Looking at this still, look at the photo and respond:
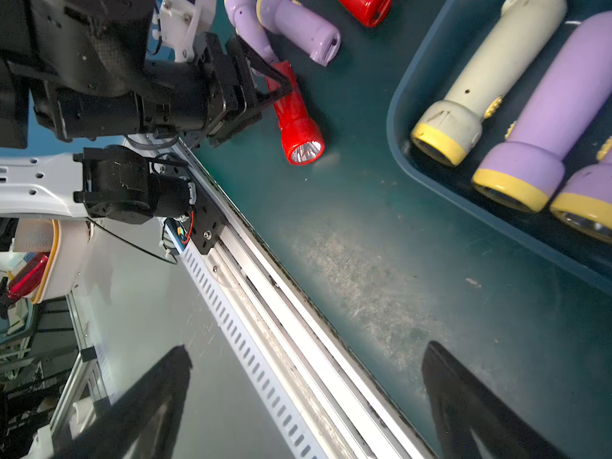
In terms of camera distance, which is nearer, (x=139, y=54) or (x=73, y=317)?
(x=139, y=54)

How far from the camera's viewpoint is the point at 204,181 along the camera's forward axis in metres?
0.412

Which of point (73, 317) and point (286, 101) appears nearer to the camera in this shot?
point (286, 101)

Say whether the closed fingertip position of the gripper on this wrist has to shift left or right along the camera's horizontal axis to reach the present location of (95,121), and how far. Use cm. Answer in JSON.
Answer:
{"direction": "left", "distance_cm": 15.5}

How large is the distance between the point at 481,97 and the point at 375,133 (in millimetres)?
96

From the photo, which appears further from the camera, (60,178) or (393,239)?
(60,178)

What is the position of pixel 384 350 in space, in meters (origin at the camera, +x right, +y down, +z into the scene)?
(0.076, 0.109, 0.259)

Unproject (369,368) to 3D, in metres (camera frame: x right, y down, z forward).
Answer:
(0.063, 0.129, 0.266)

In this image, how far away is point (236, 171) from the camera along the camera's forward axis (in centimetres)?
37.9

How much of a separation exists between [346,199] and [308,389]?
205 mm

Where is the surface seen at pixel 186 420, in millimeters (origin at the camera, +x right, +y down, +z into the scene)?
(-190, 279, 409)

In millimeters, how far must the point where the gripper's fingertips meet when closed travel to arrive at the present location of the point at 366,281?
185

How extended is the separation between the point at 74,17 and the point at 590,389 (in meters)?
0.386

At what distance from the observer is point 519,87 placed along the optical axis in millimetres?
209

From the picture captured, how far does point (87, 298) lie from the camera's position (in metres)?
0.640

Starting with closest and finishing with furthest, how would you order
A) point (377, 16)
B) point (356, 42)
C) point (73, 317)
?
1. point (377, 16)
2. point (356, 42)
3. point (73, 317)

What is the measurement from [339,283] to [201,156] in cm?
30.5

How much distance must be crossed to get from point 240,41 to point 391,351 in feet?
0.987

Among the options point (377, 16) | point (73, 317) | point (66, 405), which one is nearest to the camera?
point (377, 16)

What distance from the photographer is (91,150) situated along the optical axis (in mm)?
294

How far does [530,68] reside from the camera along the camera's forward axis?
0.206m

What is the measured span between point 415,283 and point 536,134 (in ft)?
0.452

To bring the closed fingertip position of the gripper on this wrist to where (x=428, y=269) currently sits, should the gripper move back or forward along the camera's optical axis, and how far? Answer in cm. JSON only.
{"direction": "forward", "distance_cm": 14.4}

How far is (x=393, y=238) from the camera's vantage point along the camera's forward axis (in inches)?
10.18

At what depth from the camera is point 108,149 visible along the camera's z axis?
0.307 metres

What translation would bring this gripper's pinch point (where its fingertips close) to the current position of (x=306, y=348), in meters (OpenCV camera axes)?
(0.003, 0.080, 0.204)

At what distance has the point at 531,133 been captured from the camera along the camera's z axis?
0.177 meters
